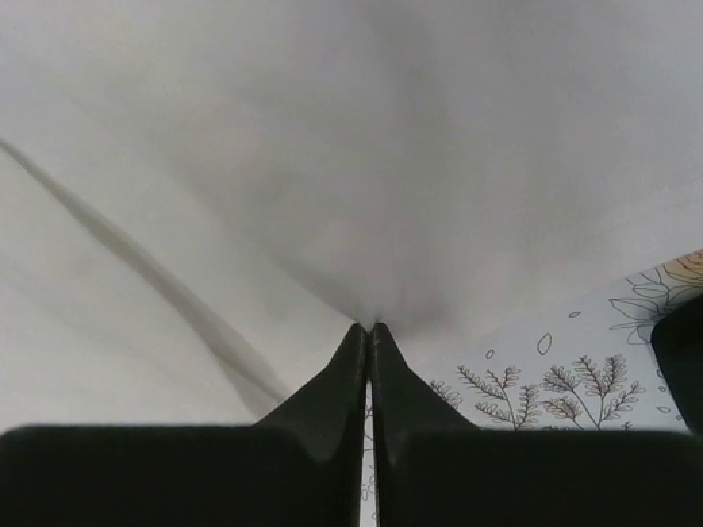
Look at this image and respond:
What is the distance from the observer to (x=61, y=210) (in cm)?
13.6

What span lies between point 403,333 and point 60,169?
0.331 ft

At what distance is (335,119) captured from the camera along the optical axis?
0.392ft

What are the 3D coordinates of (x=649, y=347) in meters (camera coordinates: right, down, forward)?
(0.098, 0.028, 0.169)

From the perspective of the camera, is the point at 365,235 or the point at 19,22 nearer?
the point at 19,22

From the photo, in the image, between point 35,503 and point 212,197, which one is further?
point 212,197

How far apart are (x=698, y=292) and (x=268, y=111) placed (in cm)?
13.4

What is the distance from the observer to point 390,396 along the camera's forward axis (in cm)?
9.0

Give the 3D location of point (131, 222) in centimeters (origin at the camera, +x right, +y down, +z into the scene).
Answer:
(-5.6, -1.1, 13.8)

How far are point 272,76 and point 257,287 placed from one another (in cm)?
6.0

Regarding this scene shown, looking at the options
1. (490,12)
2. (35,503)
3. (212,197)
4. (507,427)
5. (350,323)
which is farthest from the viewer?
(507,427)

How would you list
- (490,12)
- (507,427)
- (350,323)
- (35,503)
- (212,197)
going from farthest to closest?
(507,427) → (350,323) → (212,197) → (490,12) → (35,503)

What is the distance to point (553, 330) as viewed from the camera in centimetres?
16.5

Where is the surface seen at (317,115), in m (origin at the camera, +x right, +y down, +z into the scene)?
(-0.008, -0.033, 0.119)

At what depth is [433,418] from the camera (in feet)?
0.266

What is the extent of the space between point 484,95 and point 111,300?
115mm

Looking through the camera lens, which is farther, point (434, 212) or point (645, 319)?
point (645, 319)

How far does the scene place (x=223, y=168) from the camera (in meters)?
0.127

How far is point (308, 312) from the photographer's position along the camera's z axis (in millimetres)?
157

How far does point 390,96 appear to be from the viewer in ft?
0.380

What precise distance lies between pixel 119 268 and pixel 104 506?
12.6 centimetres

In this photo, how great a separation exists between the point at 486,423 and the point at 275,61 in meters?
0.148

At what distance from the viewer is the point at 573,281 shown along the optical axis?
149 mm
